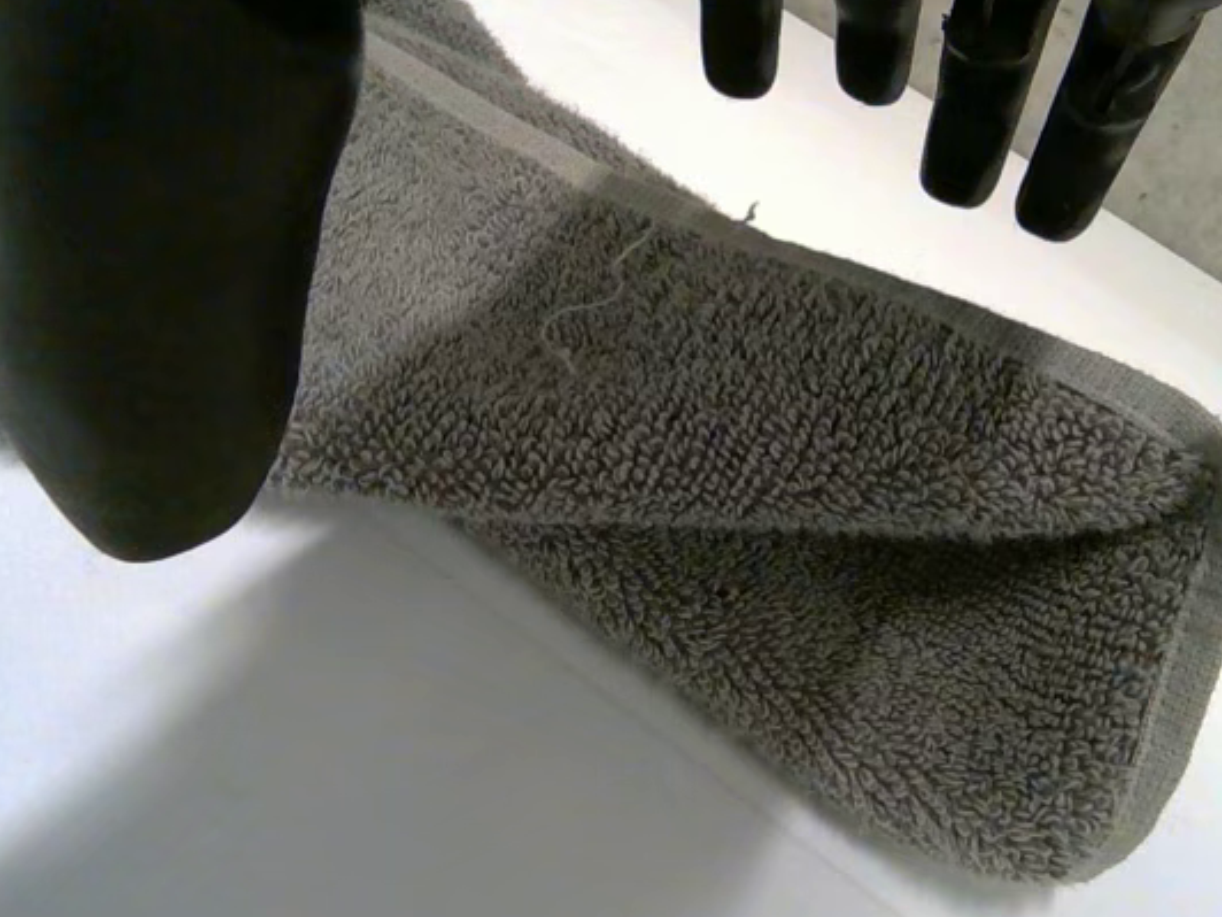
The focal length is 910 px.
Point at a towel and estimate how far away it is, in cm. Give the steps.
Position in the image: (899, 651)
Edge pixels: (623, 649), (844, 262)
Apparent span = sqrt((844 - 623)^2 + (649 - 262)^2) = 446 px
Physical span: about 7.8 cm
Distance = focal length * physical span / apparent span = 910 * 7.8 / 446 = 15.9 cm
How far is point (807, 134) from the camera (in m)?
0.44
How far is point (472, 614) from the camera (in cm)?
15.6
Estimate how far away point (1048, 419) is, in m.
0.14
